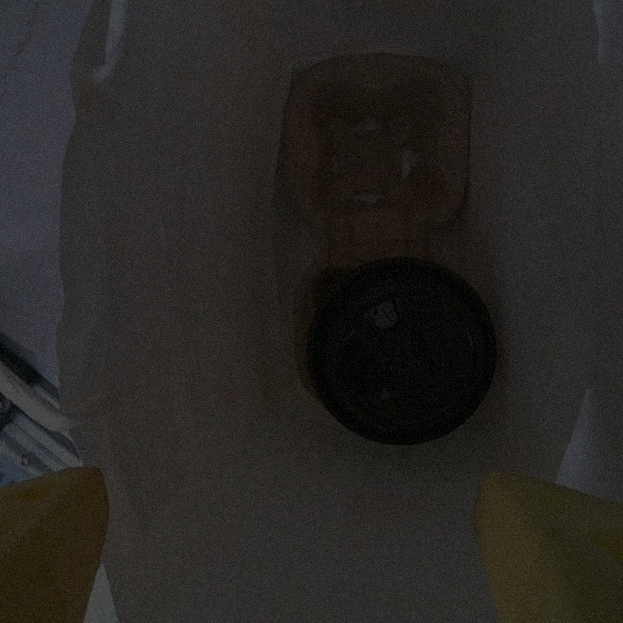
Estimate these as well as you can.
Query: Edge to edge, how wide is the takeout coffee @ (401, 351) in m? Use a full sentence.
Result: The estimated width of the takeout coffee @ (401, 351) is 0.084 meters.
